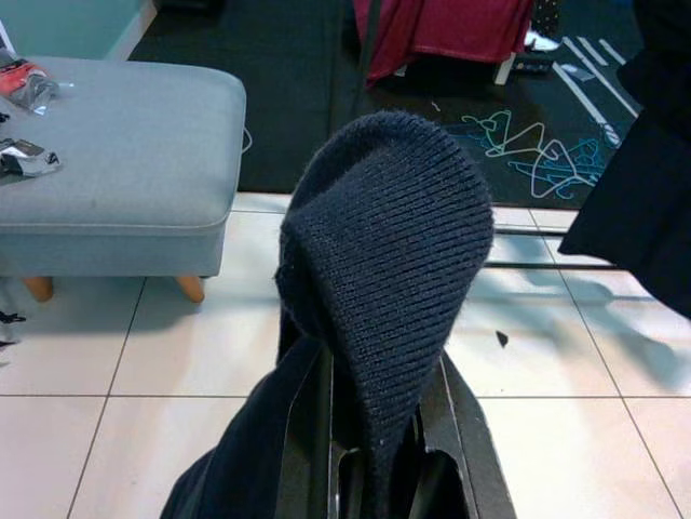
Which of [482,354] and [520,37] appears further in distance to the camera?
[520,37]

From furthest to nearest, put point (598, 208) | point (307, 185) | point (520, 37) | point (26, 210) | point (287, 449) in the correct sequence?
point (520, 37) > point (598, 208) > point (26, 210) > point (307, 185) > point (287, 449)

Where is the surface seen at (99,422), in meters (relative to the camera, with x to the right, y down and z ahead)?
(-0.483, 0.323, 0.852)

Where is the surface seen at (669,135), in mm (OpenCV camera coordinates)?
(589, -220, 797)

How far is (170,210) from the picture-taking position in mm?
747

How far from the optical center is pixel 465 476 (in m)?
0.062

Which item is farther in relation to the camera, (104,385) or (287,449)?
(104,385)

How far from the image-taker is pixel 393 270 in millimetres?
70

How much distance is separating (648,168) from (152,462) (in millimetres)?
1128

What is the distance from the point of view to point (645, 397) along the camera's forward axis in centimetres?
102.8

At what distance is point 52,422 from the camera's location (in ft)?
2.763

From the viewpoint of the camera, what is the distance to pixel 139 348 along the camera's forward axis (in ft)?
3.135

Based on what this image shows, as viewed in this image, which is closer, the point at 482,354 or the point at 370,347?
the point at 370,347

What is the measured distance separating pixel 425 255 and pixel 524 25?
74.55 inches

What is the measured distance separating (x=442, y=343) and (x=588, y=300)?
1.330m

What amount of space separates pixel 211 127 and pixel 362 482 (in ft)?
3.049

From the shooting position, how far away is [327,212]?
0.252ft

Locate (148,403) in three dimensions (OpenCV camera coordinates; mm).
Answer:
(-403, 298, 885)

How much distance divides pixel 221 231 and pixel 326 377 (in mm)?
813

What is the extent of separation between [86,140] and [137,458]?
1.996 ft

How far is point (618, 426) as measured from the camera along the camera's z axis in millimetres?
967

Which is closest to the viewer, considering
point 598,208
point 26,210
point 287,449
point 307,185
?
point 287,449

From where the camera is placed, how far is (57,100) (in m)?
0.902
